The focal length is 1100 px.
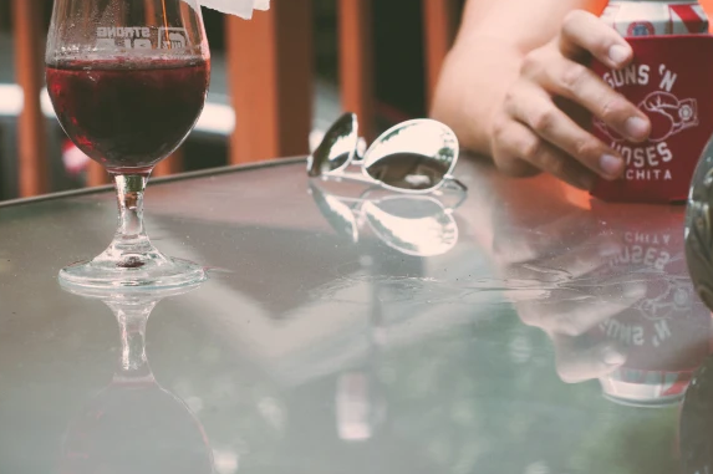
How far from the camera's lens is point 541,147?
124 cm

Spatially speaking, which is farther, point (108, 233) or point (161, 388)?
point (108, 233)

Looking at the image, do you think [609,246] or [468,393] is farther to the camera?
[609,246]

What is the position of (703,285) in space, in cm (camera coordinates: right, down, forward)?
(20, 3, 63)

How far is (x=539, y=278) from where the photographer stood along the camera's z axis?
0.82 m

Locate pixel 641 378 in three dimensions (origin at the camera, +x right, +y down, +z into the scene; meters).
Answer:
(0.15, 0.07, 0.58)

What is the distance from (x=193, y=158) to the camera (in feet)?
10.7

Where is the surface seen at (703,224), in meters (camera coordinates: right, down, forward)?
(0.19, -0.01, 0.61)

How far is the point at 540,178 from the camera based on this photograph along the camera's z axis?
136 centimetres

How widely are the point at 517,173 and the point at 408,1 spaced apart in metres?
1.79

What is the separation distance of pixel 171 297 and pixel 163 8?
0.23 m

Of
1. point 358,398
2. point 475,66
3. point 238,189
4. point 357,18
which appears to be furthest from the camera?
point 357,18

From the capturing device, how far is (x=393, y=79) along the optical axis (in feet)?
10.8

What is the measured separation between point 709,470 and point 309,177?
3.17 feet

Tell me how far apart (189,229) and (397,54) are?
2223mm

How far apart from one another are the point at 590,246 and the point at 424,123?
1.32 feet

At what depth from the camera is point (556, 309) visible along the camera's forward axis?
2.38ft

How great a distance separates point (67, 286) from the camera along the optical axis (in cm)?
80

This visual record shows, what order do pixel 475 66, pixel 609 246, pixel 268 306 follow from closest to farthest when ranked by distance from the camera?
pixel 268 306 < pixel 609 246 < pixel 475 66

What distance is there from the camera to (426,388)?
56cm

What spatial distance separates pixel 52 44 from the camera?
843 millimetres

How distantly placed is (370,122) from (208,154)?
85 centimetres

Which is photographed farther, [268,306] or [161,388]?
[268,306]
